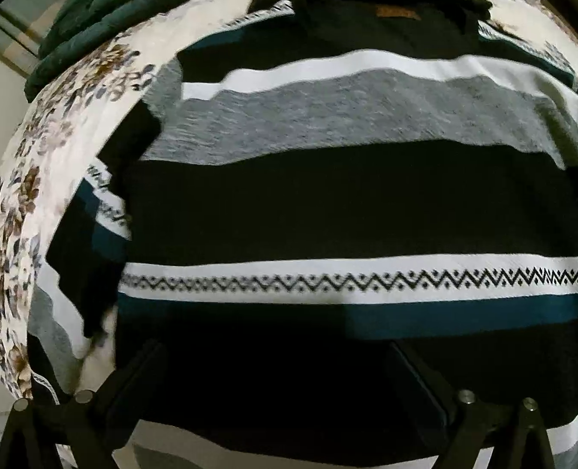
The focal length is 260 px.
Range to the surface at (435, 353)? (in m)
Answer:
0.104 m
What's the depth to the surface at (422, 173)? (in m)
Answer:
0.126 m
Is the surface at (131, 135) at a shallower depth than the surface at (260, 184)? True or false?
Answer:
false
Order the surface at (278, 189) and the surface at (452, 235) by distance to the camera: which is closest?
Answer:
the surface at (452, 235)
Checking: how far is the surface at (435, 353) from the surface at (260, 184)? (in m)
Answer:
0.131 m
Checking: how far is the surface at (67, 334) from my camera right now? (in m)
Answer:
0.166 m
